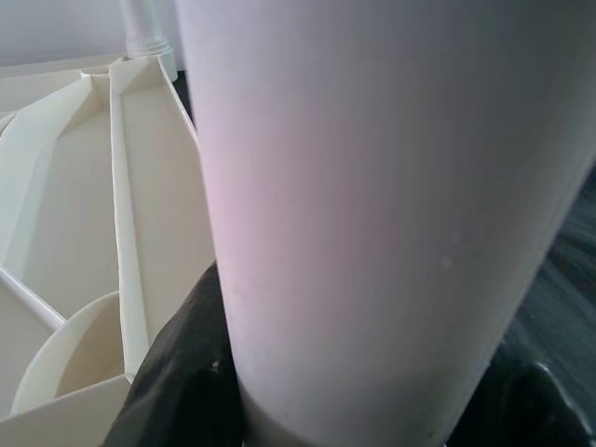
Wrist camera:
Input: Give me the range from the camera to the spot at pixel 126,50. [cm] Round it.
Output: 41 centimeters
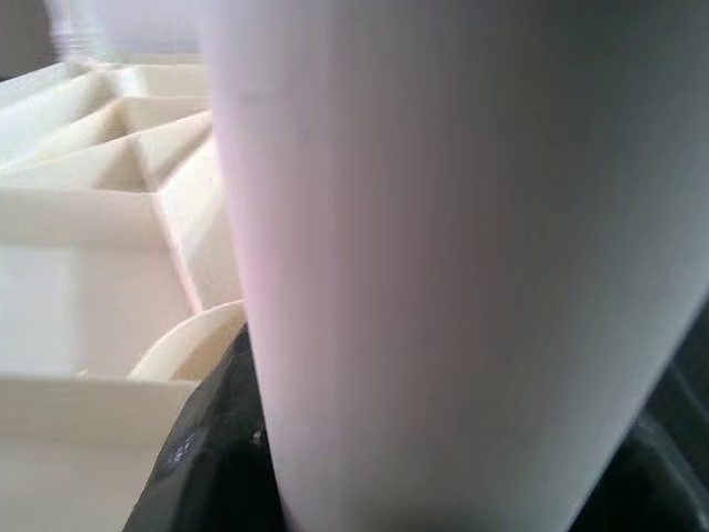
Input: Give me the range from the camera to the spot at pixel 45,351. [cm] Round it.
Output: 18 centimeters
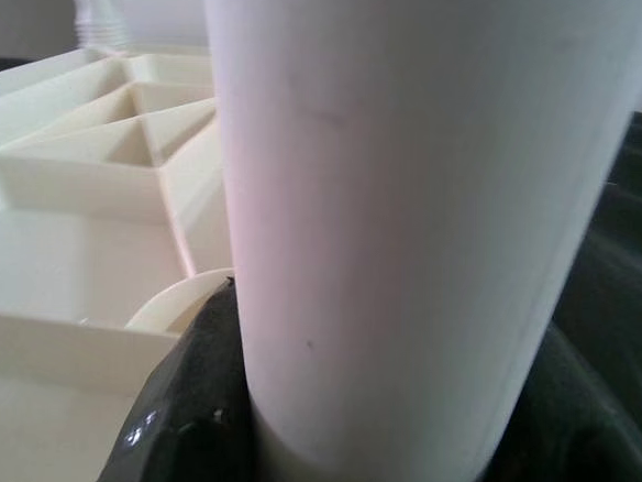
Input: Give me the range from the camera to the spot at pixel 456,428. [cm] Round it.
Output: 5 centimeters
